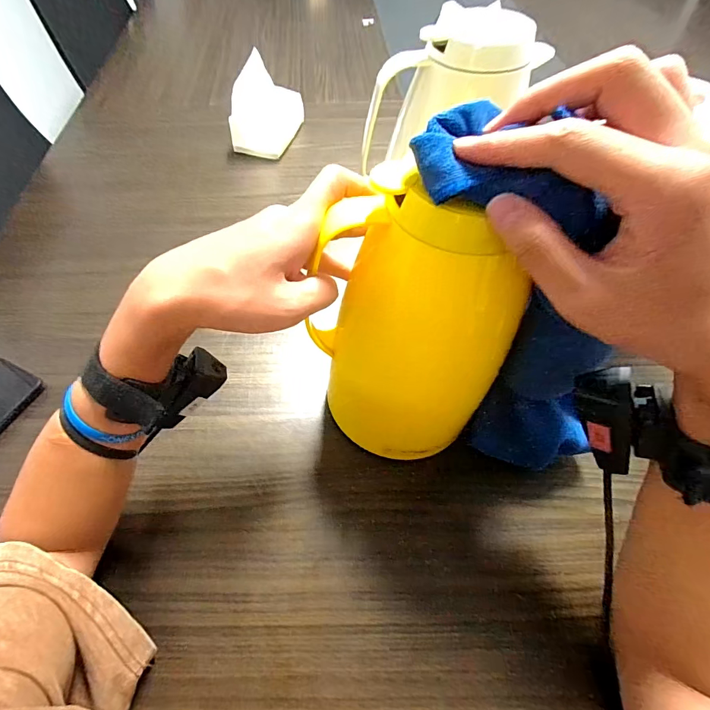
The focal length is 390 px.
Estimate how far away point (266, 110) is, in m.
0.652
